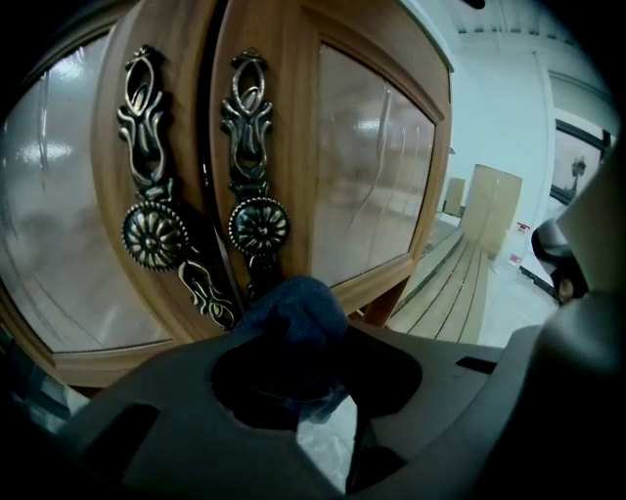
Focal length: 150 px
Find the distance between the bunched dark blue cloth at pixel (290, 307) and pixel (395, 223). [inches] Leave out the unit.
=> 5.4
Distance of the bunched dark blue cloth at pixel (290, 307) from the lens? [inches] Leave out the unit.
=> 3.1
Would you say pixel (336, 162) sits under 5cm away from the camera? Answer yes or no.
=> No.
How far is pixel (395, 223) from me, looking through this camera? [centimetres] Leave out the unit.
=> 14.7
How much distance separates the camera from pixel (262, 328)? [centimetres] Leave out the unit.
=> 7.5
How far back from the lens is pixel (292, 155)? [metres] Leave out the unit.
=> 0.061
